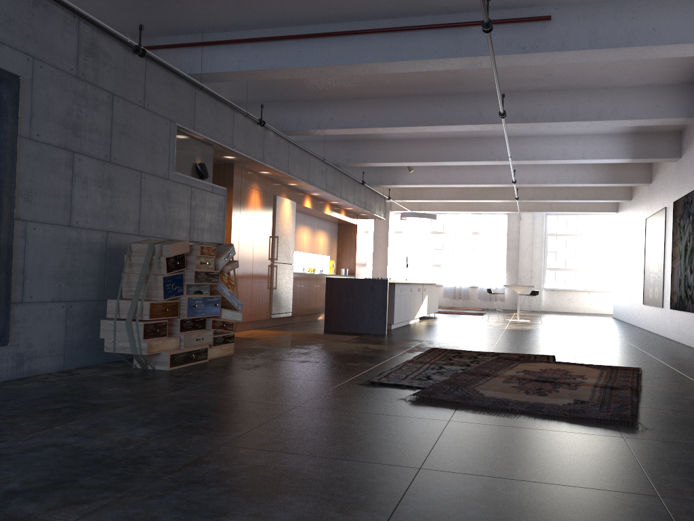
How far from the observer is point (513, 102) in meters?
9.40

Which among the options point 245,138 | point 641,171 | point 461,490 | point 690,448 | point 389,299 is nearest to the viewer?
point 461,490

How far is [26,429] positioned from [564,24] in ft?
20.3

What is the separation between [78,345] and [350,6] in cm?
456

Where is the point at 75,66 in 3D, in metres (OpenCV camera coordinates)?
(-2.76, -1.92, 5.57)

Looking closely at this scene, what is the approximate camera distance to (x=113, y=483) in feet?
8.66

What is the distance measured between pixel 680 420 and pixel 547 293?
759 inches

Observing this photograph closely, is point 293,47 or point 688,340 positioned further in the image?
point 688,340

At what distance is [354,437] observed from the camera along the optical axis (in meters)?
3.55

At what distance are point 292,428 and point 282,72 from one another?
202 inches

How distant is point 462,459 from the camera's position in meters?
3.19

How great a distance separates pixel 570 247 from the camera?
23021 millimetres

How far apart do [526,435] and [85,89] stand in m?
5.01

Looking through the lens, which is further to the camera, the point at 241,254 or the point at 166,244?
the point at 241,254

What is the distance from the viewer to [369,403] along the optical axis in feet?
14.9

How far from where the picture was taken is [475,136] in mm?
12360

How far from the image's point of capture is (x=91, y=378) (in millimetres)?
5198

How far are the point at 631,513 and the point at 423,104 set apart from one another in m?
8.18

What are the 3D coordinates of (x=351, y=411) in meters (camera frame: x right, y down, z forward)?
(-0.15, 0.98, 4.25)

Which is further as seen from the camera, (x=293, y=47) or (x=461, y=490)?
(x=293, y=47)

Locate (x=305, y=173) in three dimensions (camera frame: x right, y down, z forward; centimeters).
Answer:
(-125, -188, 1125)

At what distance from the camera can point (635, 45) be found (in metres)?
6.27

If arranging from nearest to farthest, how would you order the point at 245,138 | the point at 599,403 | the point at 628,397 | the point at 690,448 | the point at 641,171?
the point at 690,448 < the point at 599,403 < the point at 628,397 < the point at 245,138 < the point at 641,171
